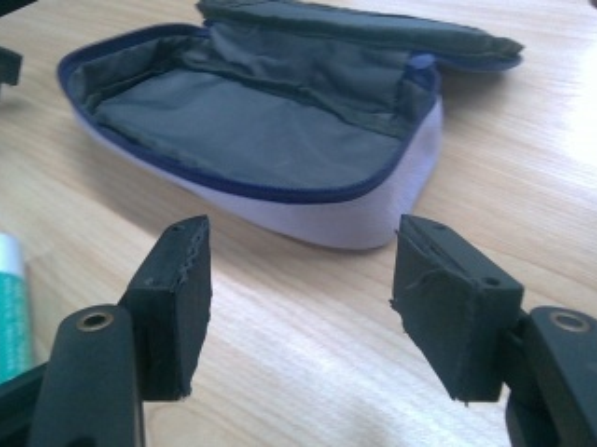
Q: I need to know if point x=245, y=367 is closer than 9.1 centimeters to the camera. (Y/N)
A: N
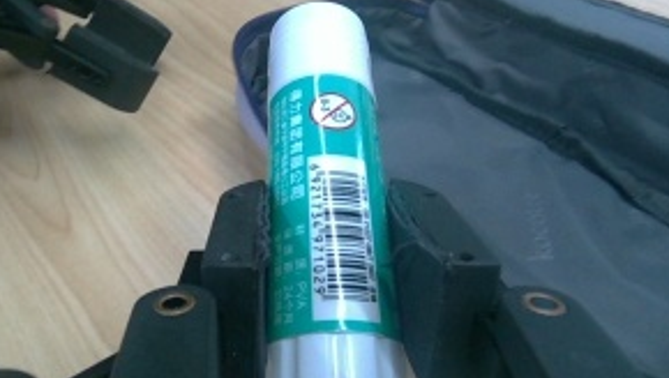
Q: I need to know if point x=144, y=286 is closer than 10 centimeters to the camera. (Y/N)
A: N
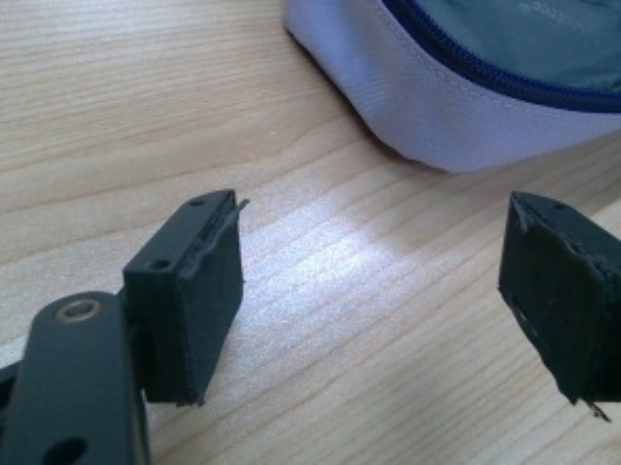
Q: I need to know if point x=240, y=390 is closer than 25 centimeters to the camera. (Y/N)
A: Y
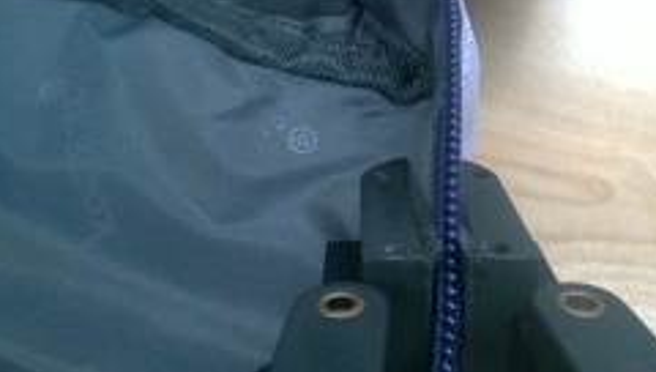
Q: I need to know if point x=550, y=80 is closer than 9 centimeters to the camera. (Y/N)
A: N
